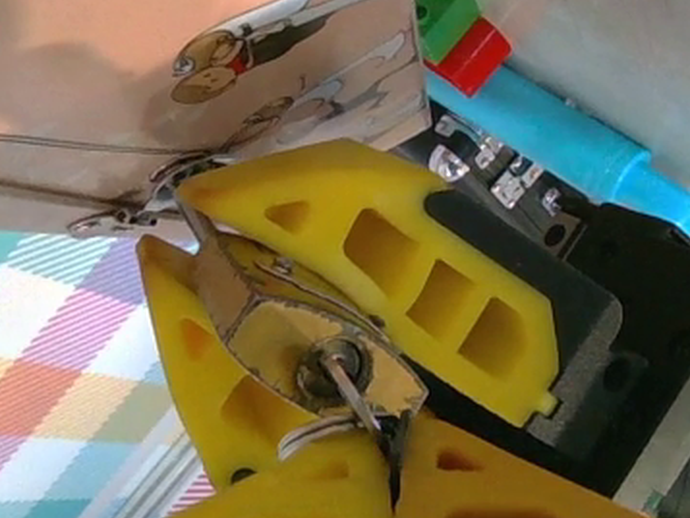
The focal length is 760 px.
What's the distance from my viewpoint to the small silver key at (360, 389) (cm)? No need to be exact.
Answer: Its depth is about 10 cm.
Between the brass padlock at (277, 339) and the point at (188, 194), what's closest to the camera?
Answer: The brass padlock at (277, 339) is closest.
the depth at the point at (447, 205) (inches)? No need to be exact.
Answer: Approximately 5 in.
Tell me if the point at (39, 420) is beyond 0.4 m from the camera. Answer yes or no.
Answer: Yes.
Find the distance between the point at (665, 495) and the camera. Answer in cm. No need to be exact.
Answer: It's about 14 cm away.
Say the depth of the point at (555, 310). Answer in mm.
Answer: Somewhere near 120 mm.
